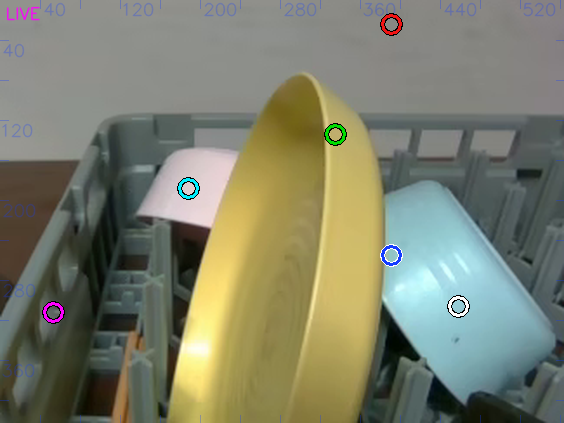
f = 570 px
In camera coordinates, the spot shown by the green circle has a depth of 151 millimetres.
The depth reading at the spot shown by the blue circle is 273 millimetres.
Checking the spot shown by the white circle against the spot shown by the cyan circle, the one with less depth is the spot shown by the white circle.
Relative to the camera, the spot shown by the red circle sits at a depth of 567 millimetres.
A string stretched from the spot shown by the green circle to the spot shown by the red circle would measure 452 millimetres.
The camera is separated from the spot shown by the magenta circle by 260 millimetres.
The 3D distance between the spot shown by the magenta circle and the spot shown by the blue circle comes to 163 millimetres.
